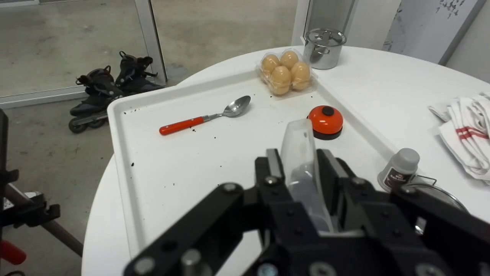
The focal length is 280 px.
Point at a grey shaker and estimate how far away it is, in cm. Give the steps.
Pixel: (400, 169)
Endpoints: (382, 187), (417, 153)
Apparent size = sqrt((417 - 382)^2 + (187 - 153)^2) = 49 px
Real size ≈ 7.4 cm
Depth = focal length * real size / apparent size = 280 * 7.4 / 49 = 42.3 cm
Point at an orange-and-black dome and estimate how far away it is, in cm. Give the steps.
Pixel: (325, 120)
Endpoints: (320, 105), (333, 139)
Apparent size = sqrt((333 - 320)^2 + (139 - 105)^2) = 36 px
Real size ≈ 6.7 cm
Depth = focal length * real size / apparent size = 280 * 6.7 / 36 = 52.1 cm
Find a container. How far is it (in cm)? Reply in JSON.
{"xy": [300, 145], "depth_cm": 18.9}
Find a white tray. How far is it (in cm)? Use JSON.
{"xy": [183, 160], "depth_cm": 49.9}
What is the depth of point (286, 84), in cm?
57.7
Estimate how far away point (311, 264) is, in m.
0.074
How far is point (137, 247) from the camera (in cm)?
37.8
